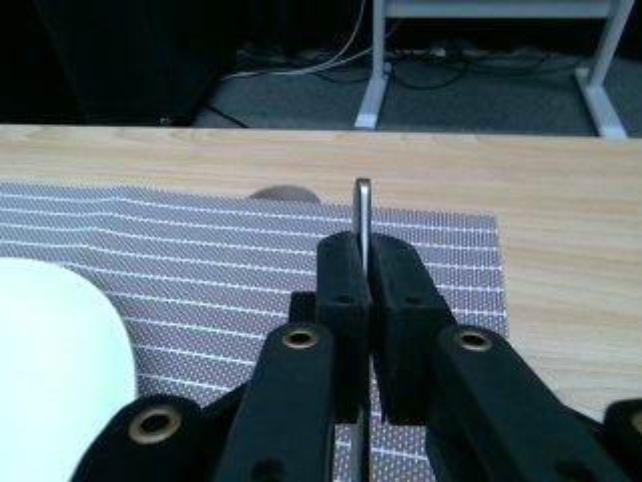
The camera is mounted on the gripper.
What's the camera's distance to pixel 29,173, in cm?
30.0 centimeters
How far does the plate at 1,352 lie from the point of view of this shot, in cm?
19.3 centimeters
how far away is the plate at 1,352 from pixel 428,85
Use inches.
63.6 inches
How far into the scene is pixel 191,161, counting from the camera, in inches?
11.4 inches
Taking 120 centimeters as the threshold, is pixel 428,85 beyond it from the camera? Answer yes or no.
Yes
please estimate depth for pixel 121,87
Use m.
1.355 meters
